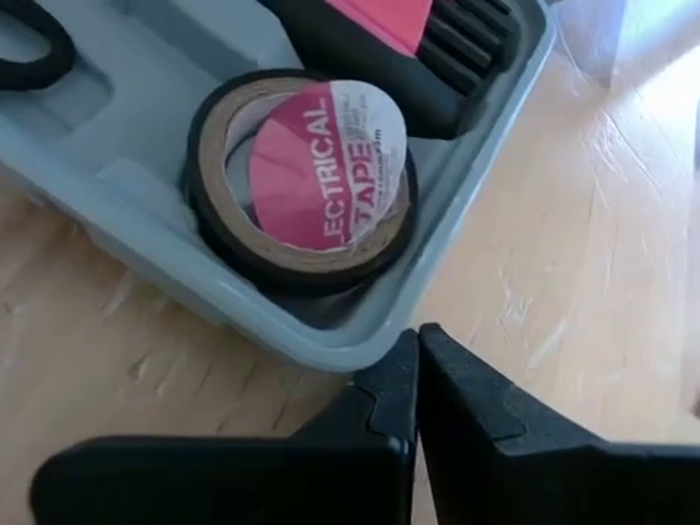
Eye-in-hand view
From where this photo was taken, how far away is pixel (550, 419), in cm? Round it. Digits only.
6
Estimate depth: pixel (323, 209). In cm, please. Round it. Digits only.
9
From the camera's point of view, is pixel (257, 201) more than 5.9 centimetres away?
Yes.
How much distance separates the camera from pixel (222, 142), in cm? Round it. Digits only.
9
Depth reading at pixel (433, 468), in cm? Round it. Digits only.
8
Where along the depth axis is pixel (223, 196), counting from the camera, in cm? Round it. Digits only.
9
Please verify whether the lens is less than 3.5 centimetres from pixel (271, 260).
No.
Give me the direct distance from pixel (222, 142) to pixel (550, 419). In cm, please. Round it. Digits only.
7
